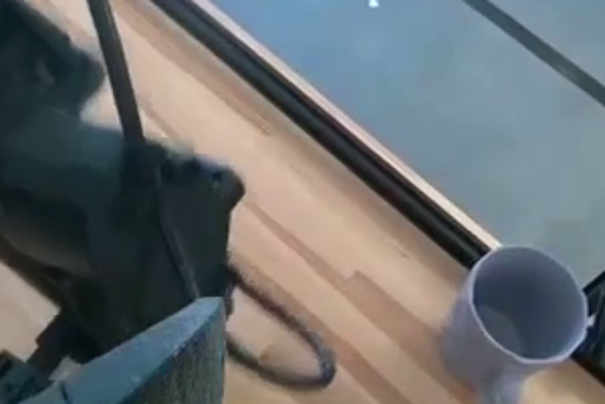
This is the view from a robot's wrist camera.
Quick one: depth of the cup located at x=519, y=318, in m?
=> ~0.504 meters
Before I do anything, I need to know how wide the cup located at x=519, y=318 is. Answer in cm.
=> ~11.5 centimeters
